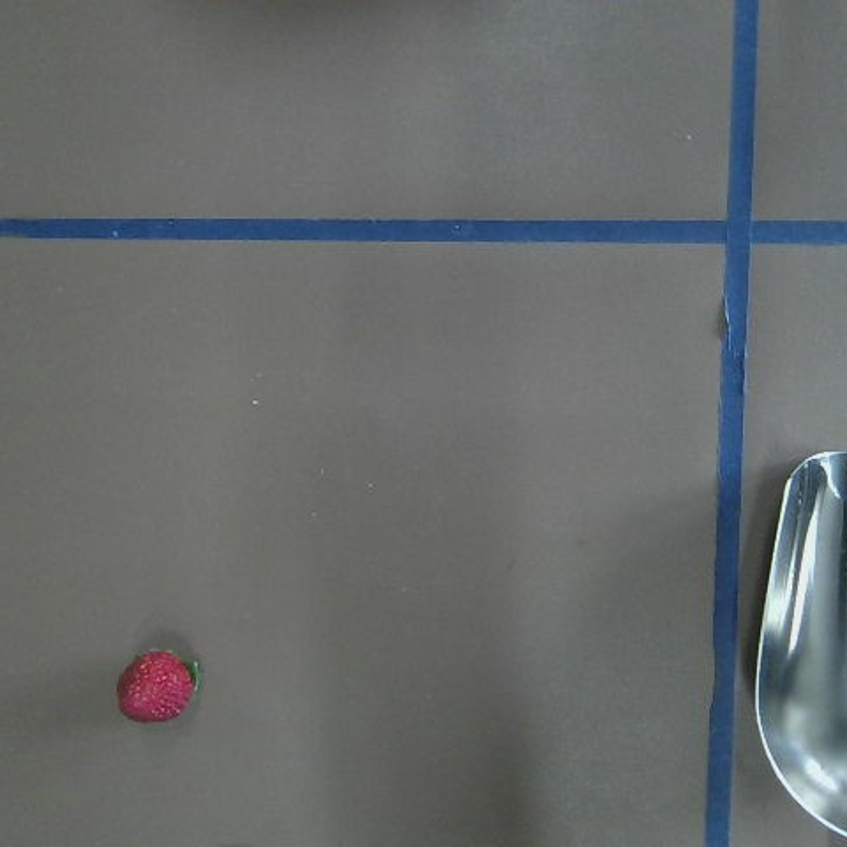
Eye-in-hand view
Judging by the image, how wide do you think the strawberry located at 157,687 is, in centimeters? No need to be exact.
4 centimeters.
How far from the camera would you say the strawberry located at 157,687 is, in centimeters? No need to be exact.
35 centimeters.
